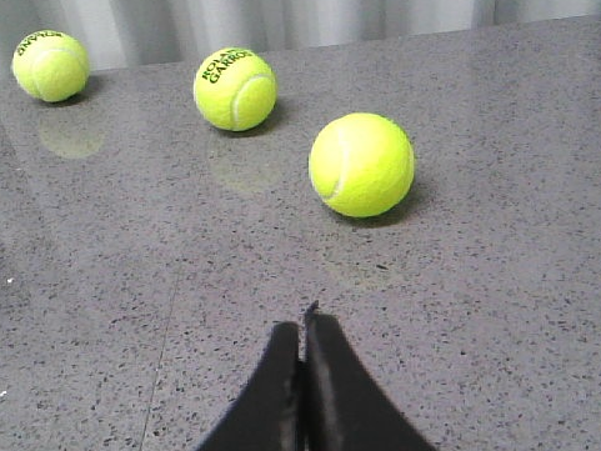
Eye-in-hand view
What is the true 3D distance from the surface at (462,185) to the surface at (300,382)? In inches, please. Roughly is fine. 14 inches or so.
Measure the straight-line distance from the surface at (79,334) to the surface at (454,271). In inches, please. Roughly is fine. ~8 inches
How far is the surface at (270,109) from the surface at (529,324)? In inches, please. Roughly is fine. About 11 inches.
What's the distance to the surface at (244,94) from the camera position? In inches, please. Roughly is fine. Roughly 19 inches from the viewpoint.
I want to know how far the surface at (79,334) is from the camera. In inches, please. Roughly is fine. Roughly 14 inches from the viewpoint.
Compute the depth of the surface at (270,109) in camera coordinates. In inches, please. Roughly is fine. Depth: 20 inches.
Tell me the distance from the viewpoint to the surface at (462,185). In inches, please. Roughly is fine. It's 16 inches away.
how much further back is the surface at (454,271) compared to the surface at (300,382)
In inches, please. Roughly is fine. It's 10 inches farther away.
